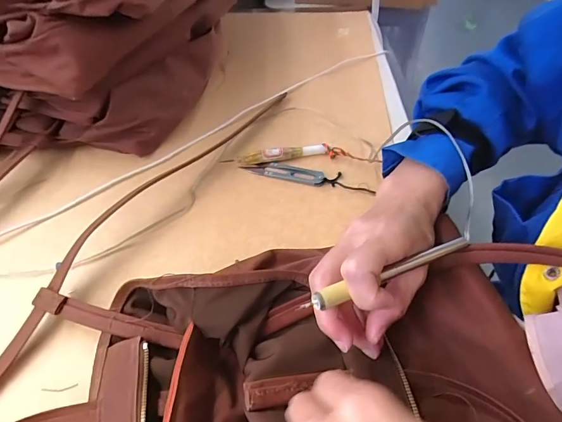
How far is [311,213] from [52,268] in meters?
0.261

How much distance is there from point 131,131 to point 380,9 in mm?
549

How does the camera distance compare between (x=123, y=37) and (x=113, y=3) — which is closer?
(x=113, y=3)

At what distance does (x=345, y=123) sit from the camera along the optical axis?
494 millimetres

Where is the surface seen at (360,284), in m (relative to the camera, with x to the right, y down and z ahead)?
(0.046, 0.043, 0.216)

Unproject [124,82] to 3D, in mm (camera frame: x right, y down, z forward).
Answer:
(-181, -149, 434)

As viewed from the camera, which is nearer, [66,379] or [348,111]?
[66,379]

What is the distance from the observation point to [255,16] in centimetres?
69.2

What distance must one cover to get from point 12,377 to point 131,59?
34.0 centimetres

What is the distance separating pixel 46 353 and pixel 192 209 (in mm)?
183

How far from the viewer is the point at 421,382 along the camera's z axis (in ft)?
0.839

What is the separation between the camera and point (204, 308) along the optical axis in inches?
10.41

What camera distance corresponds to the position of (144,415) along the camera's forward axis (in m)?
0.264

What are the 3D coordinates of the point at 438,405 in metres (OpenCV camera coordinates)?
(0.104, 0.129, 0.247)

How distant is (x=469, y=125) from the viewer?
319 mm

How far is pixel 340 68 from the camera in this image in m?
0.567

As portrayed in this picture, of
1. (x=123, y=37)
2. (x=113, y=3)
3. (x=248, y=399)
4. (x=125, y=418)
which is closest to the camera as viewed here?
(x=248, y=399)

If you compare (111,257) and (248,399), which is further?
(111,257)

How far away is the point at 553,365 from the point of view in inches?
8.15

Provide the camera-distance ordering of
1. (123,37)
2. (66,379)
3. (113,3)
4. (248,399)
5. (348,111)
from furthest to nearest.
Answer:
1. (348,111)
2. (123,37)
3. (113,3)
4. (66,379)
5. (248,399)

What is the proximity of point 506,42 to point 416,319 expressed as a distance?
263mm

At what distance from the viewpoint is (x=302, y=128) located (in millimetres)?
497

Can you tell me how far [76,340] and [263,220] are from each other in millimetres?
199
